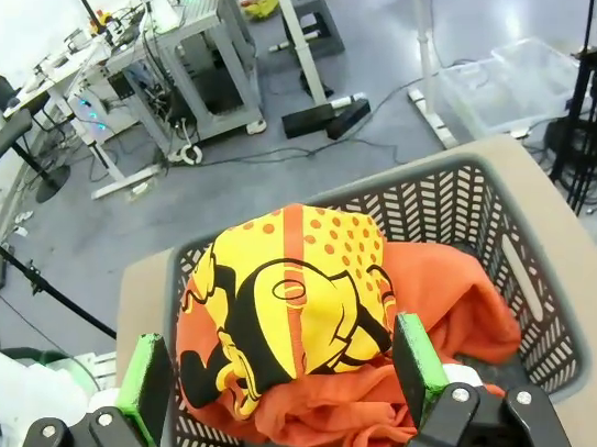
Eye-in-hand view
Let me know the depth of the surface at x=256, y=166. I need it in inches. Close to 78.5 in.
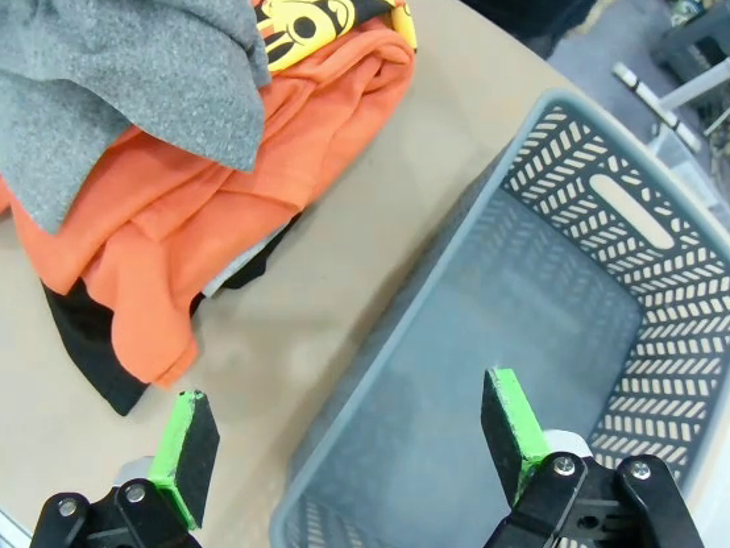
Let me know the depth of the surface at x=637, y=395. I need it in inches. Close to 13.1 in.
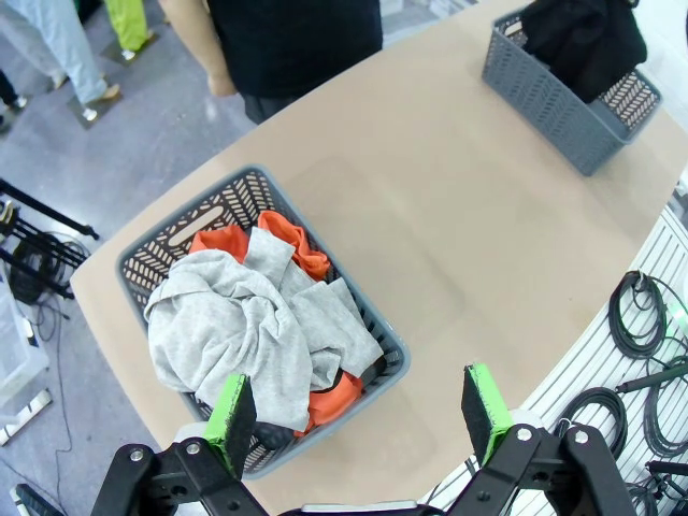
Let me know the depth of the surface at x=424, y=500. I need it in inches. Close to 21.9 in.
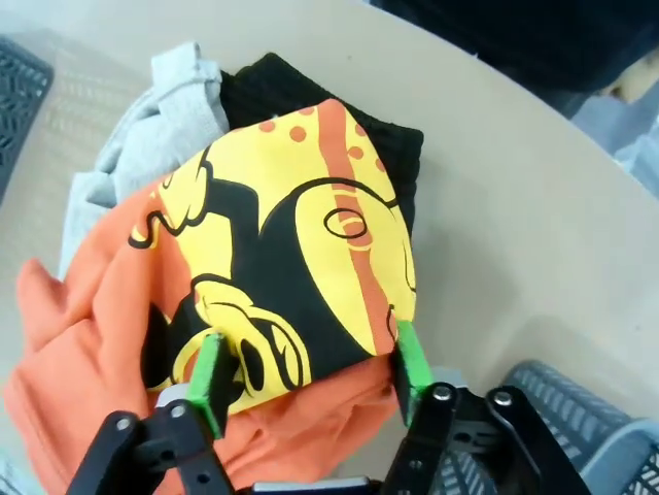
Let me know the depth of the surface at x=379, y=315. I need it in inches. Close to 4.5 in.
